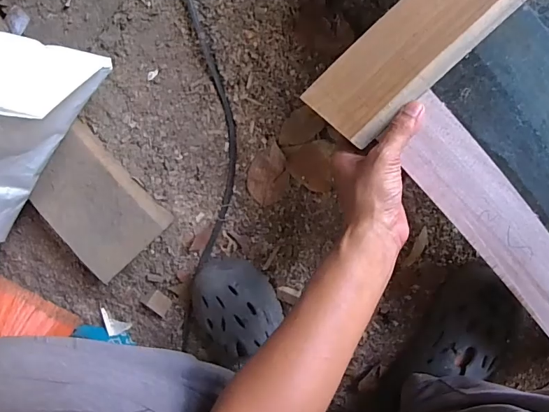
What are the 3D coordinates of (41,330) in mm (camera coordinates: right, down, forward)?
(-414, 215, 654)

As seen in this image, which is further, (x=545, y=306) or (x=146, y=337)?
(x=146, y=337)

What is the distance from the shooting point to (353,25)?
1.546 ft

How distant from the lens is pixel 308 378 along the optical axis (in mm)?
323

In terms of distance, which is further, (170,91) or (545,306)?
(170,91)

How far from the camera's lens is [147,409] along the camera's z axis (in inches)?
12.95

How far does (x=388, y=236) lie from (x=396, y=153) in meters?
0.07

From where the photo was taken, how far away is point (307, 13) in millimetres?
473

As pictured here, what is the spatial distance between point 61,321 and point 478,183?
66.7 cm

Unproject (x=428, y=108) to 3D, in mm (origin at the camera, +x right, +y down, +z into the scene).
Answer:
(139, -90, 368)

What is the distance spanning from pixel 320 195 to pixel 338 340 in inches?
9.35

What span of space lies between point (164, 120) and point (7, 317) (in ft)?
1.56

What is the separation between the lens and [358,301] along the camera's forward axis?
347 mm

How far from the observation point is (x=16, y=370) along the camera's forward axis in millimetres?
267

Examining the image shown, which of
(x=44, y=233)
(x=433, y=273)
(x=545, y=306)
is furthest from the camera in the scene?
(x=44, y=233)

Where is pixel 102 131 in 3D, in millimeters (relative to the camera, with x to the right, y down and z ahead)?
(-230, -96, 534)

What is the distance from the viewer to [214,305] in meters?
0.55

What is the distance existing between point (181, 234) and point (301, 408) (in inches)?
12.55

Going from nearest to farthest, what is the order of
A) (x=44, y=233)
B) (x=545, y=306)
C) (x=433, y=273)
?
(x=545, y=306), (x=433, y=273), (x=44, y=233)

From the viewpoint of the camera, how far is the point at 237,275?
0.53 m

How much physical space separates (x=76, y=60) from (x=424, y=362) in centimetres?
53.2

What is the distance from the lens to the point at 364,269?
0.35 metres
